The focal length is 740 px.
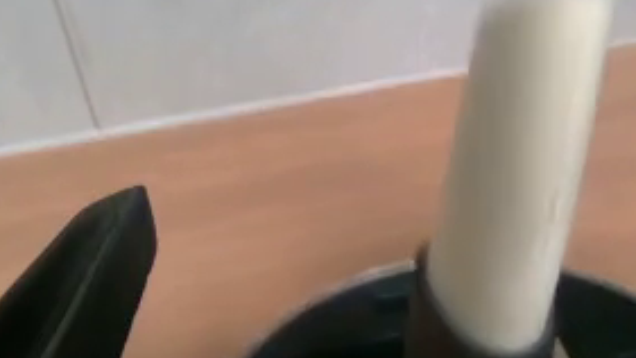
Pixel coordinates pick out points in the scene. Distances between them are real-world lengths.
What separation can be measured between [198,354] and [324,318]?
0.860 ft

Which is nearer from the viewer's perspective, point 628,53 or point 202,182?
point 202,182

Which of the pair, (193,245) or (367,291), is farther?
(193,245)

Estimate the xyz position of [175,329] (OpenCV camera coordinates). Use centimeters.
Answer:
(-8.6, 9.2, 44.5)

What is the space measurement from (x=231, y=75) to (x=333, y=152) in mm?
131

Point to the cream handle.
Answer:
(526, 143)

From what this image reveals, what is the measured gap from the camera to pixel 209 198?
1.801 ft

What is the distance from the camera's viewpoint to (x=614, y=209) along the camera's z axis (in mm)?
526

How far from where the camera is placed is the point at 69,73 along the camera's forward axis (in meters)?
0.62

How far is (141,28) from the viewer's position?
61.7cm

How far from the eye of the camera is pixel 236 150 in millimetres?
596

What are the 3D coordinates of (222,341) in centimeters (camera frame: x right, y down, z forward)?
(-5.7, 9.7, 43.7)

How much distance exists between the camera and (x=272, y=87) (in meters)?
0.68

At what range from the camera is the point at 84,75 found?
631 millimetres

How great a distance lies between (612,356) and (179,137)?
1.597 ft

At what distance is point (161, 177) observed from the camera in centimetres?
56.9

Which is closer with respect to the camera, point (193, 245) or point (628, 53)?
point (193, 245)

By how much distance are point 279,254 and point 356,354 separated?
1.032 feet
